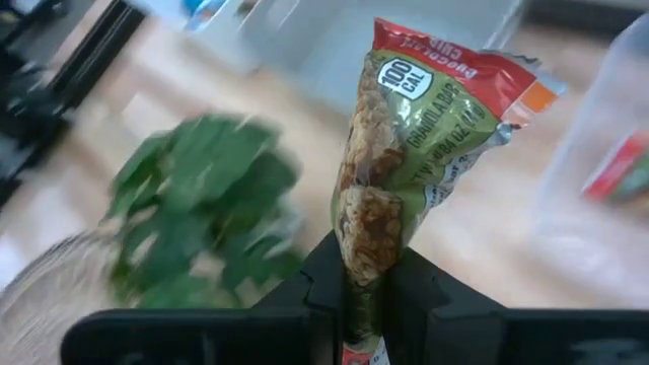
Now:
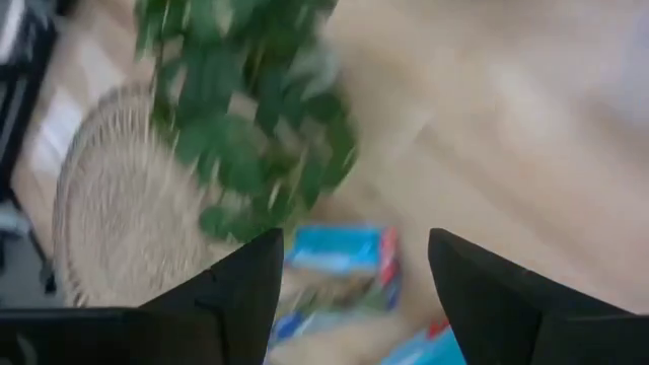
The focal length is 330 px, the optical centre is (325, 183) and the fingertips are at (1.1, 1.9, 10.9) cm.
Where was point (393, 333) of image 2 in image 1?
out of view
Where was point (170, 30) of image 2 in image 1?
[145, 201]
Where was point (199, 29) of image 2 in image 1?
[173, 199]
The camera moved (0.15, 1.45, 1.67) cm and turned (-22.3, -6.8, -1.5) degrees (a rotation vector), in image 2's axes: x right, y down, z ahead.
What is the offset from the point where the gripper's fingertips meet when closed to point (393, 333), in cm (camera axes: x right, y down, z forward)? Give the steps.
In image 1: out of view, so can't triangulate
Estimated depth ≈ 25.4 cm
Right of the camera ≈ 5.3 cm
Down from the camera ≈ 11.7 cm
Offset = (right, down, depth) − fingertips = (5.3, 11.7, 25.4) − (1.1, 1.9, 10.9) = (4.2, 9.8, 14.5) cm
Between the fingers? no
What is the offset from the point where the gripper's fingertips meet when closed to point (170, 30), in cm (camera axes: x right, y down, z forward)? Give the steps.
In image 1: (145, 201)
Lens distortion: small, but the shift is too small to rely on once the turn is undone
Estimated depth ≈ 18.4 cm
Right of the camera = (x − centre x) × depth / focal length = (170 − 325) × 18.4 / 330 = -8.6 cm
Down from the camera = (y − centre y) × depth / focal length = (30 − 183) × 18.4 / 330 = -8.5 cm
Offset = (right, down, depth) − fingertips = (-8.6, -8.5, 18.4) − (1.1, 1.9, 10.9) = (-9.7, -10.4, 7.5) cm
Between the fingers? no
